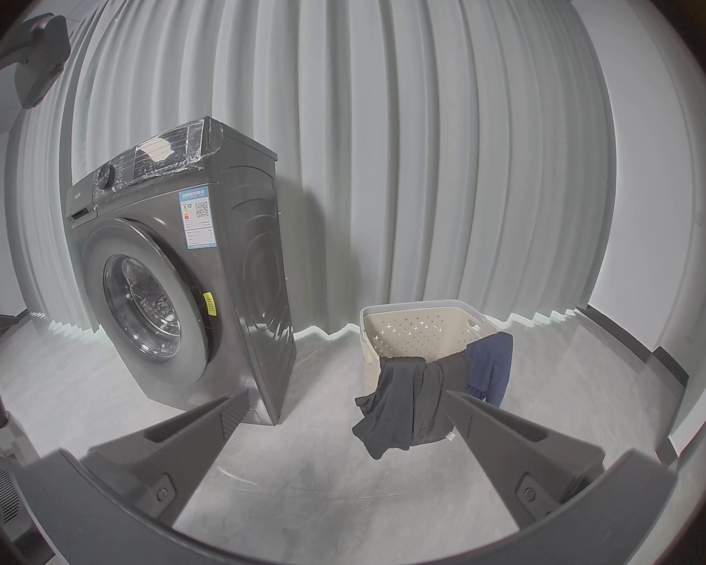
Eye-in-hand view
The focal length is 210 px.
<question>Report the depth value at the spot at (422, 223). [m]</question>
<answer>0.851 m</answer>
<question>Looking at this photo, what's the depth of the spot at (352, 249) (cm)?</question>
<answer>96.0 cm</answer>
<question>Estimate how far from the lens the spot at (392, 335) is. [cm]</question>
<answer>68.4 cm</answer>
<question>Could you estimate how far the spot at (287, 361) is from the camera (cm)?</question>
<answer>74.7 cm</answer>
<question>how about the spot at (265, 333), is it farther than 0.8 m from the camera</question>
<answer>Nope</answer>
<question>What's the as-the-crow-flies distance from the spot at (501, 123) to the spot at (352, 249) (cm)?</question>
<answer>92.8 cm</answer>
